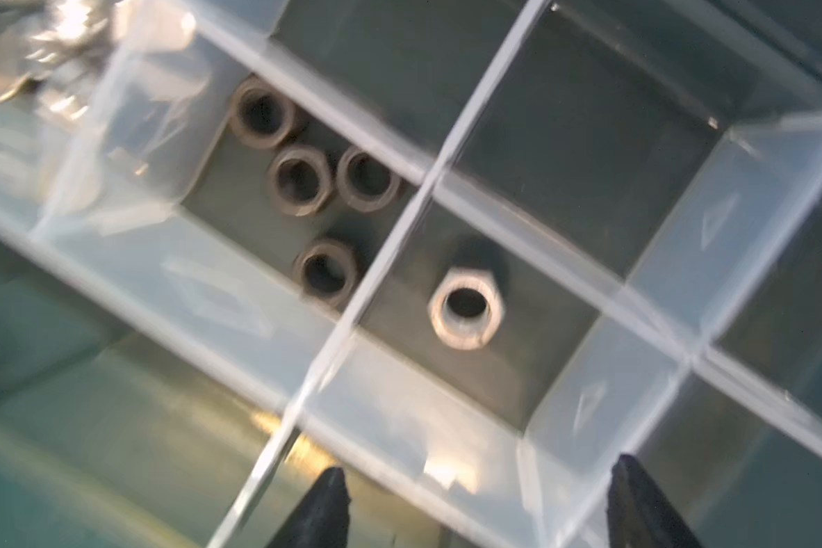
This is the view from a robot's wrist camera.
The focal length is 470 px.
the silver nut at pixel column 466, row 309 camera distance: 16 centimetres
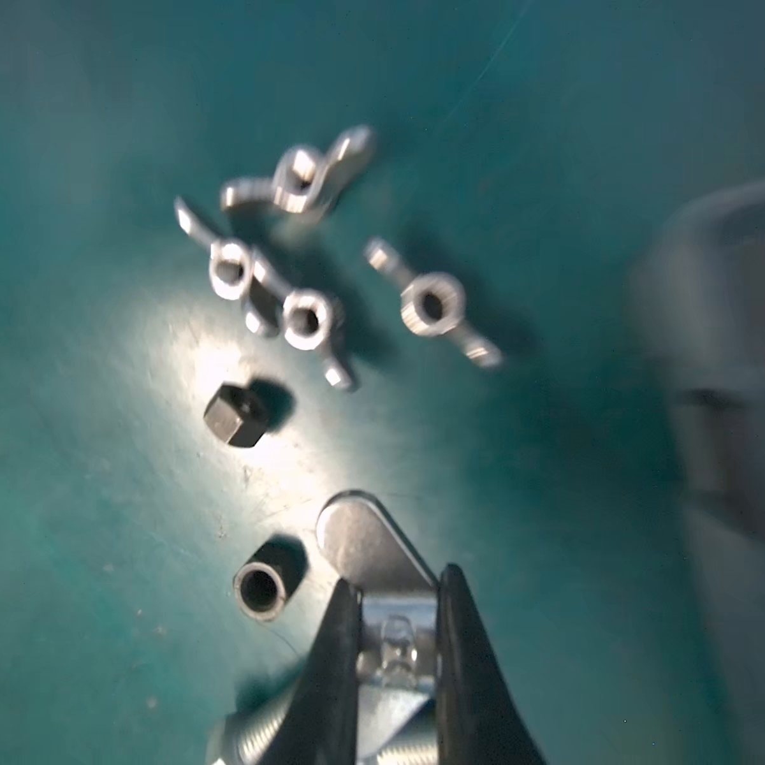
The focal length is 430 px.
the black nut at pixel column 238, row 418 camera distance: 15 centimetres
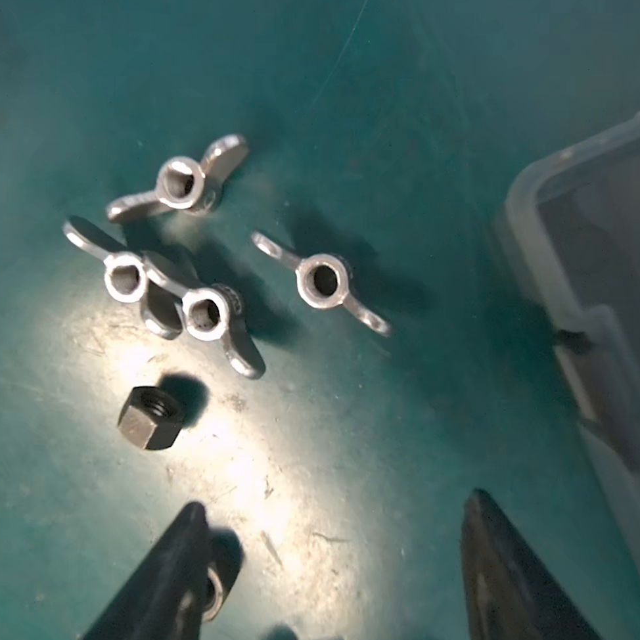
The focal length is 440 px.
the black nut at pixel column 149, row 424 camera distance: 15 centimetres
